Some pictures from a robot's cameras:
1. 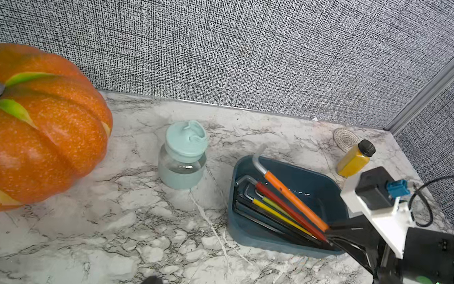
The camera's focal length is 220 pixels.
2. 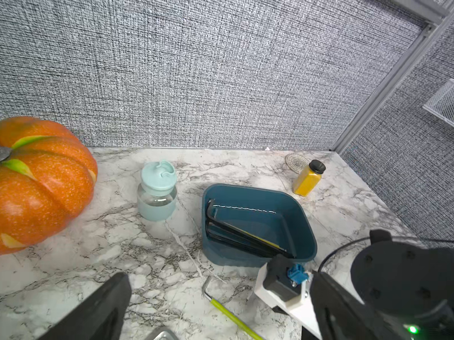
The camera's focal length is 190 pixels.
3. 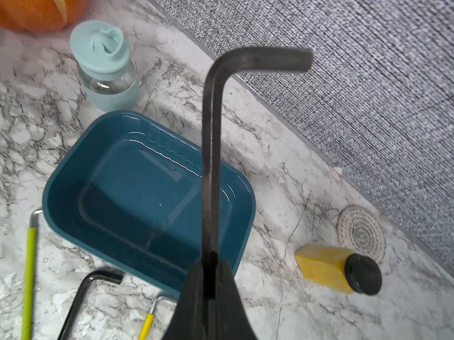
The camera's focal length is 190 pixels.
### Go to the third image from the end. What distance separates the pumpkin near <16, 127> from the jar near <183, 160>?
18.4 cm

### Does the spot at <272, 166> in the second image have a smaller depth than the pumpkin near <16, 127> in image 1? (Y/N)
N

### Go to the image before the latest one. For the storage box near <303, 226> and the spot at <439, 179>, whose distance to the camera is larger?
the spot at <439, 179>

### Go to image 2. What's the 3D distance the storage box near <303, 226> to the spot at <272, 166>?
24.2 cm

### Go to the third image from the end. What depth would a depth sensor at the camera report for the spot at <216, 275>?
35.1 cm

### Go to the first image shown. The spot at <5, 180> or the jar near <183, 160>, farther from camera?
the jar near <183, 160>

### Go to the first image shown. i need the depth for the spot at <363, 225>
24.3 cm

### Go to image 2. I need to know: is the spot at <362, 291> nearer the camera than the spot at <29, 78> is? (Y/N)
Y

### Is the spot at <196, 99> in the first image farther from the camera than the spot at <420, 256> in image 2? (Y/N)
Y

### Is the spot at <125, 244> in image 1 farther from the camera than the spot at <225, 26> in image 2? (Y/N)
N

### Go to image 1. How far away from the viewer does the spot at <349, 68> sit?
59.6 cm

